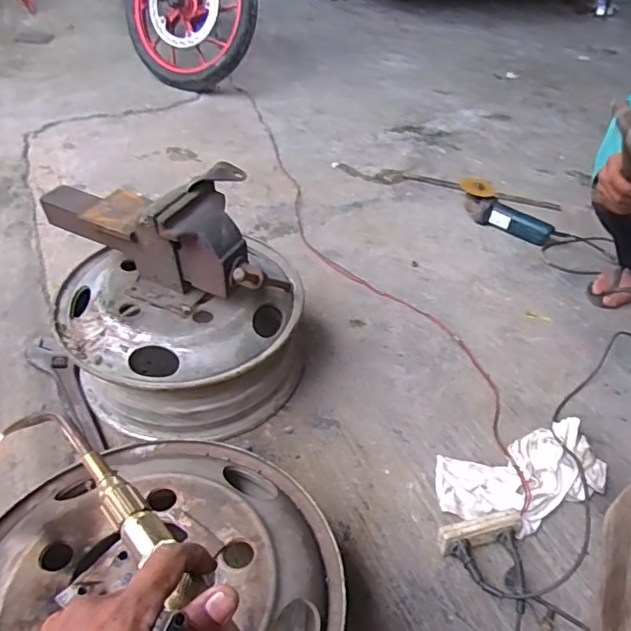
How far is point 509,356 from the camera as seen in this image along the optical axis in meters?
1.125

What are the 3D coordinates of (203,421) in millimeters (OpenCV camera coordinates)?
(-201, 196, 934)

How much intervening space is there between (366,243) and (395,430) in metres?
0.653

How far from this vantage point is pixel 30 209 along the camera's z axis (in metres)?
1.557

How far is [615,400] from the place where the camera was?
40.81 inches

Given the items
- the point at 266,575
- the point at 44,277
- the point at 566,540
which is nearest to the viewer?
the point at 266,575

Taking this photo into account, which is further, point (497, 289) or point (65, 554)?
point (497, 289)

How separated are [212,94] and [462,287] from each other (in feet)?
5.108

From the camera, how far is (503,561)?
768 millimetres

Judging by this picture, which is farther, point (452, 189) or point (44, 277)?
point (452, 189)

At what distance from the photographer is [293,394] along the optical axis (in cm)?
103.3

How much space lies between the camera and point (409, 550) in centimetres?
78.6

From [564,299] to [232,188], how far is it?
3.377ft

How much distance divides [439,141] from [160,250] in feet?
4.842

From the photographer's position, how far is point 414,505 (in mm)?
850

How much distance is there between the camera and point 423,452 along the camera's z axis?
36.68 inches

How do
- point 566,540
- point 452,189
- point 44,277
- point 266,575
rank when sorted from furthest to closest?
point 452,189 → point 44,277 → point 566,540 → point 266,575

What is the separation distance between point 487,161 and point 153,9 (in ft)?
4.978

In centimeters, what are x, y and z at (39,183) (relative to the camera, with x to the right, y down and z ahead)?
(-83.5, -38.7, 169.5)

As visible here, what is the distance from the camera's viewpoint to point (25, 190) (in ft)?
5.420

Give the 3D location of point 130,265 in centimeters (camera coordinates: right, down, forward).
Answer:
(-33.8, -8.5, 99.5)

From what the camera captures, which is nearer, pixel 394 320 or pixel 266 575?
pixel 266 575

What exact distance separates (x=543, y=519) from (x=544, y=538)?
0.032 m
